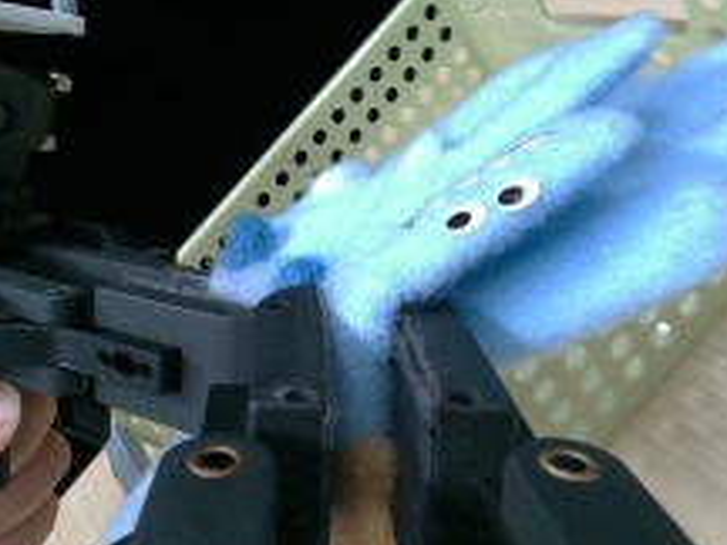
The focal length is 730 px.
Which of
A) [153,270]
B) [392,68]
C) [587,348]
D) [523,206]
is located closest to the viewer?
[523,206]

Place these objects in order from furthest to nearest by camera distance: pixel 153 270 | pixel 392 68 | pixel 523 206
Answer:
pixel 392 68, pixel 153 270, pixel 523 206

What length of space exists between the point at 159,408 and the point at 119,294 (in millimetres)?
23

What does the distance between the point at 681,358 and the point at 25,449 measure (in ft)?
0.749

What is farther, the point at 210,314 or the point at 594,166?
the point at 210,314

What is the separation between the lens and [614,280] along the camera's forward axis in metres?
0.091

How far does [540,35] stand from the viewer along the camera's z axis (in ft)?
1.239

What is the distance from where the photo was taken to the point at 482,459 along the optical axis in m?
0.072

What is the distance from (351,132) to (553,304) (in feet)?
1.045

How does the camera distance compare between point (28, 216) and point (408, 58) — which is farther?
point (408, 58)

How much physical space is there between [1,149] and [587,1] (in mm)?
365

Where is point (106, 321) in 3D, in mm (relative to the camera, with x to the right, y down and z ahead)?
(-49, 9, 135)

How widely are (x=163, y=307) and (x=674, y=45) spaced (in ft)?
0.876

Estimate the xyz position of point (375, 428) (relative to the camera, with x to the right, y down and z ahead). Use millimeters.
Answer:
(1, 19, 89)

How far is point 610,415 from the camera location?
0.271 m

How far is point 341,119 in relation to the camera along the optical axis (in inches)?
16.10

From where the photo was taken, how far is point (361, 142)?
0.404 m

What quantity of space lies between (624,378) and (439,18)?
0.744 feet

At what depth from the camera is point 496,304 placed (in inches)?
3.71

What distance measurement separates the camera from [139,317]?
0.131 meters

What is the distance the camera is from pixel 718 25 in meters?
0.293

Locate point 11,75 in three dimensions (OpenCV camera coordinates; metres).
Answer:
(-0.094, -0.053, 0.186)

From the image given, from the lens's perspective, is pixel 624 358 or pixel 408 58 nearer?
pixel 624 358
